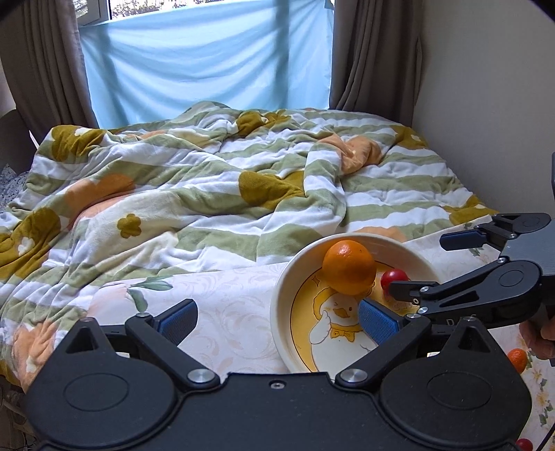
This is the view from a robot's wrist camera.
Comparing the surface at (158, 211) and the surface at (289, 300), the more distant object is the surface at (158, 211).
